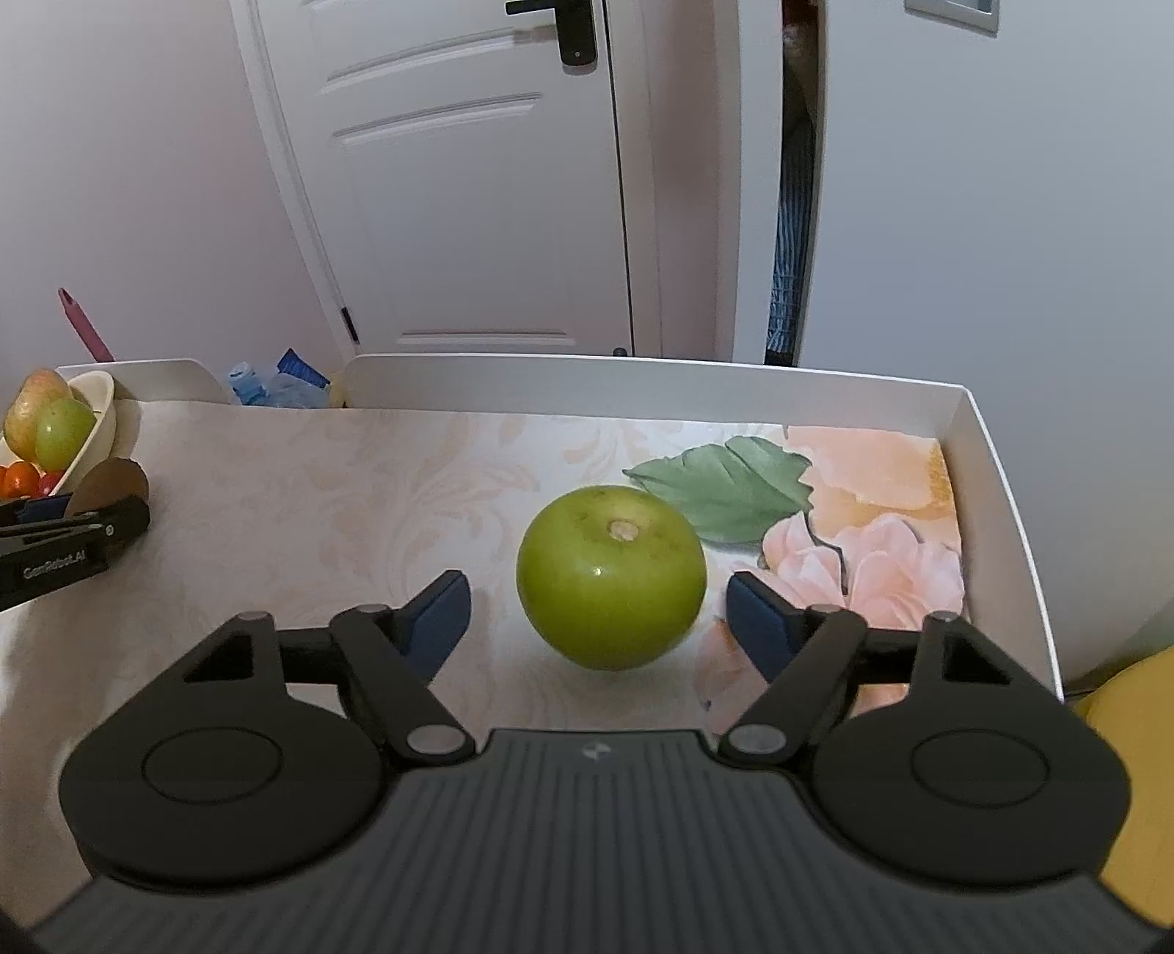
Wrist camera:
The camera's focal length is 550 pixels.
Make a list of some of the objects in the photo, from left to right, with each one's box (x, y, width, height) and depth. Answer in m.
- white door: [258, 0, 374, 354], 1.028 m
- green apple: [517, 486, 190, 184], 0.136 m

